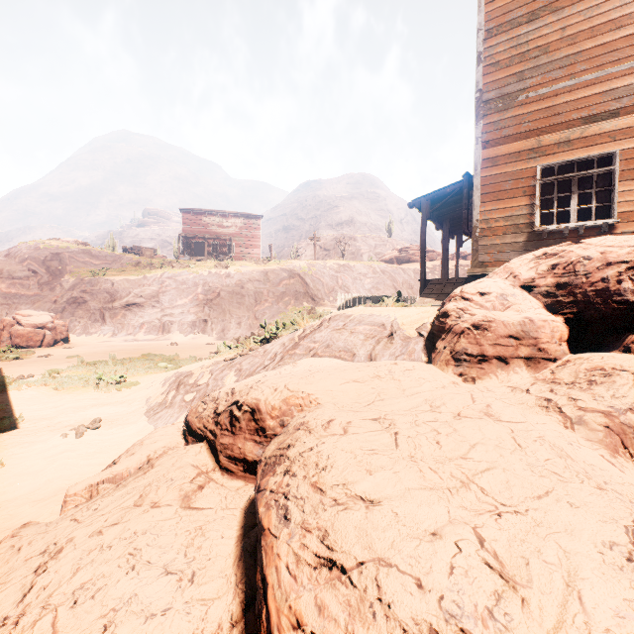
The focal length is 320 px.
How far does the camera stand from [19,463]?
4.95 metres

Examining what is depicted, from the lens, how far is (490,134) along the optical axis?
789 centimetres

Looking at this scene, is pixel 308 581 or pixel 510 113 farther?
pixel 510 113

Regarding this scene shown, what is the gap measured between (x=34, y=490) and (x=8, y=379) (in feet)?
26.7

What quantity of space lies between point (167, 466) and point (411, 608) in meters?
2.57

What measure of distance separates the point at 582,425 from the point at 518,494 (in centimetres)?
107

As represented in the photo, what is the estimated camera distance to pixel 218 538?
202 centimetres

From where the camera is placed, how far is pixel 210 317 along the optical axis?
935 inches

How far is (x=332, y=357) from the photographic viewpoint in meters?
5.05

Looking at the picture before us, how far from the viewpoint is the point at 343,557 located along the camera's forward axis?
109 centimetres

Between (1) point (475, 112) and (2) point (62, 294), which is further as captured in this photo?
(2) point (62, 294)

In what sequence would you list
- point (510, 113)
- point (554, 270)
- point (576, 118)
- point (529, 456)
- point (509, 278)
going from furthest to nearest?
point (510, 113)
point (576, 118)
point (509, 278)
point (554, 270)
point (529, 456)

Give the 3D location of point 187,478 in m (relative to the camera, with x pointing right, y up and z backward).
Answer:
(-1.04, -1.30, -2.55)

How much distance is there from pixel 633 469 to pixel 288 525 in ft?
6.28

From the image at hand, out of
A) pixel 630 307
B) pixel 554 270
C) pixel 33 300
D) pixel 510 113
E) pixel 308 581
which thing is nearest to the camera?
pixel 308 581

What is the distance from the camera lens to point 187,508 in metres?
2.23

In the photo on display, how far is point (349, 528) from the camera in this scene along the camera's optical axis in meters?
1.17

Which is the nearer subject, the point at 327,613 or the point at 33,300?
the point at 327,613

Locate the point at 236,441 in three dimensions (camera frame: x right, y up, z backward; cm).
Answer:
(-71, -110, -281)

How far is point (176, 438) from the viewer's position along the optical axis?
3.78 m

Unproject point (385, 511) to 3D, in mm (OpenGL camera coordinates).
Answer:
(264, -747, -1217)

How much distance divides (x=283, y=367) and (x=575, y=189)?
24.6 ft

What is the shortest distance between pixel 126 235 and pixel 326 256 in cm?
4755
